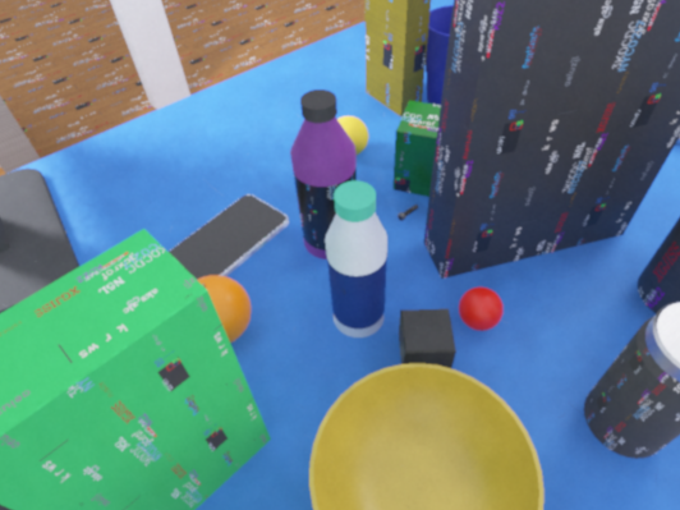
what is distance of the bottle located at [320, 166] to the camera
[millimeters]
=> 430mm
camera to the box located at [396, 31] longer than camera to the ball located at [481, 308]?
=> yes
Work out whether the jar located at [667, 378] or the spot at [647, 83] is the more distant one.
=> the spot at [647, 83]
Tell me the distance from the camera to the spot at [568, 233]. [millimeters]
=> 496mm
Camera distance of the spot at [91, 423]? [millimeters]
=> 239mm
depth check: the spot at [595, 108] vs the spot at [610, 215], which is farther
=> the spot at [610, 215]
